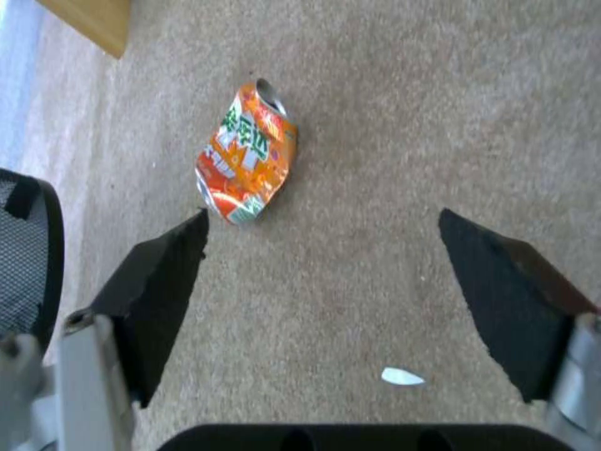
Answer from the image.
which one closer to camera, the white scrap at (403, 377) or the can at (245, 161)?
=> I'd say the white scrap.
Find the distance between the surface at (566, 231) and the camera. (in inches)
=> About 7.3 in.
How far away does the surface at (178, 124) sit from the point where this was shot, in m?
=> 0.435 m.
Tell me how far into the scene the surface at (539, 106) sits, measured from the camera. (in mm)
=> Roughly 206 mm.
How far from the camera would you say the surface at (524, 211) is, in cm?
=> It's 19.9 cm away.
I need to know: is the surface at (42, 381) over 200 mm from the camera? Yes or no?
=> No
